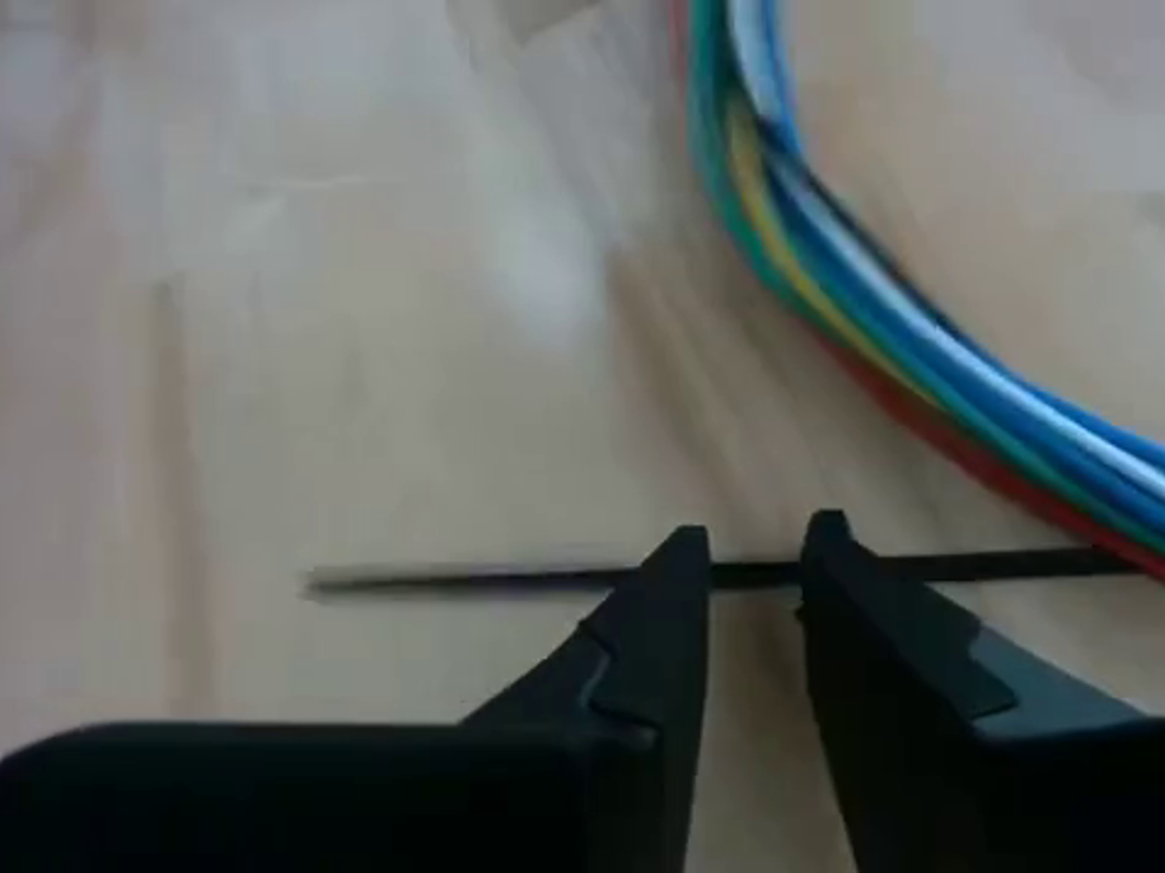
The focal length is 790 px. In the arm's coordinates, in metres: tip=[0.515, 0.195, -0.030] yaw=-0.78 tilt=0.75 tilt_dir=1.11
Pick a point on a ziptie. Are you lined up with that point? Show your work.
Ziptie: pixel (473, 577)
Where the gripper would land, going straight down: (774, 570)
Gap right in the picture ≈ -0.045 m
Gap up in the picture ≈ 0.000 m
Picture right, in the arm's axes = (cos(yaw), sin(yaw)) = (cos(-0.78), sin(-0.78)) = (0.711, -0.703)
Picture up, in the arm's axes = (-sin(yaw), cos(yaw)) = (0.703, 0.711)
Move = gap right · picture right + gap up · picture up = -0.045 · (0.711, -0.703) + 0.000 · (0.703, 0.711) = (-0.032, 0.032) m
Target = tip + move = (0.515, 0.195) + (-0.032, 0.032) = (0.483, 0.227) m
Distance to move = √((-0.032)² + 0.032²) = 0.045 m
Lined up (within 0.02 m)? 0.045 ≥ 0.02, so no
